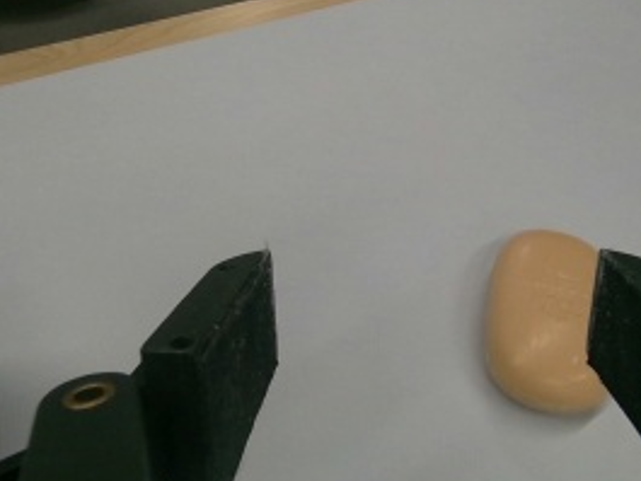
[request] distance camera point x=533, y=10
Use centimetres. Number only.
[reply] 43.6
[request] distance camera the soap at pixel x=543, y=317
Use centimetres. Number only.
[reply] 21.0
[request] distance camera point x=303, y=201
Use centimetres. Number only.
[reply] 28.8
